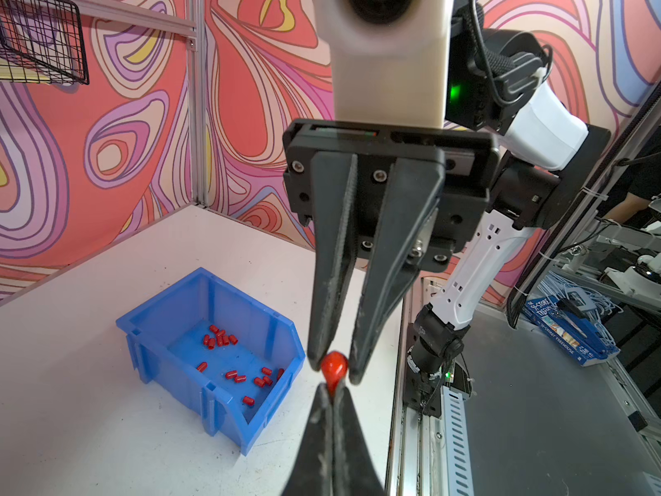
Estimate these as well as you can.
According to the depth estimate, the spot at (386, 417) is 0.49 meters from the camera.
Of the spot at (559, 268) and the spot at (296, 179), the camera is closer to the spot at (296, 179).
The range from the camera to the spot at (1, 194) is 0.48 meters.
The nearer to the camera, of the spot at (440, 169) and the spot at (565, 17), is the spot at (440, 169).
